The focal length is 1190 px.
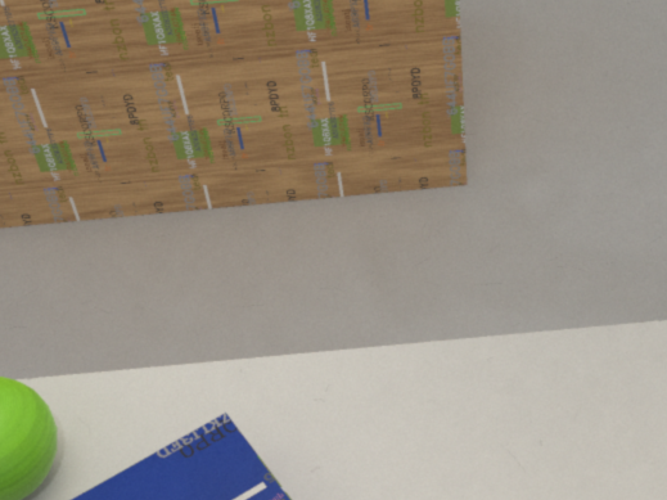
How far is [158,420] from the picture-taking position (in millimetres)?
615

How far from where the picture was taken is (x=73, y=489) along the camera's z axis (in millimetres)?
590

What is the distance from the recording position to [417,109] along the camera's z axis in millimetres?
1937

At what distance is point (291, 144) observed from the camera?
1983mm

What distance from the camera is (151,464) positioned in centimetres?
55.6

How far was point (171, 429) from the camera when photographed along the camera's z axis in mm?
609

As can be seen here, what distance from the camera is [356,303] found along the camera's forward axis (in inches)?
74.17

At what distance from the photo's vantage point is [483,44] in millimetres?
2354
